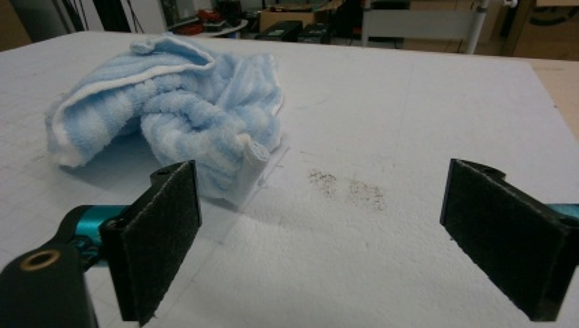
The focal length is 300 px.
Question: Please tell me the depth of point column 511, row 34 as seen from the camera. (Unit: millimetres)
Answer: 1752 millimetres

Question: Point column 17, row 108 or point column 303, row 211: which one is nearer the camera?
Answer: Point column 303, row 211

Question: Which one is more distant from the lens: point column 313, row 297 or point column 47, row 155?
Answer: Point column 47, row 155

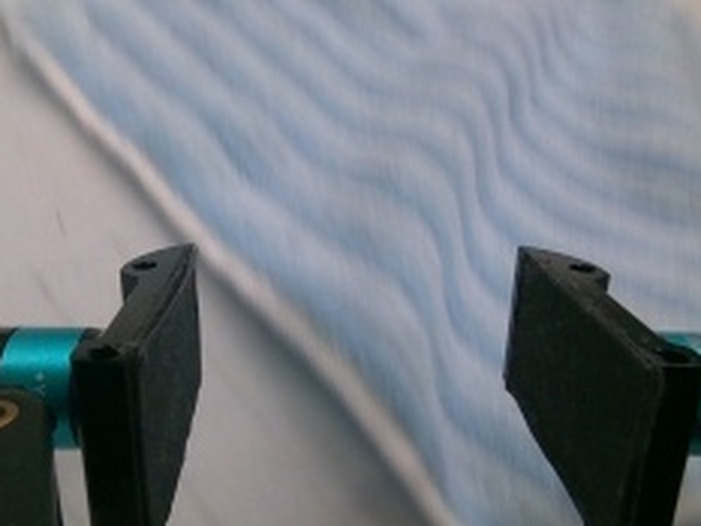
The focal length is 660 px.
Question: Please tell me the depth of point column 76, row 250 as seen from the camera. (Unit: millimetres)
Answer: 147 millimetres

Question: Point column 467, row 467 or point column 182, row 160: which one is nearer the camera?
Answer: Point column 467, row 467

Question: Which one is more distant from the lens: point column 287, row 509 or point column 488, row 359?
Answer: Point column 488, row 359

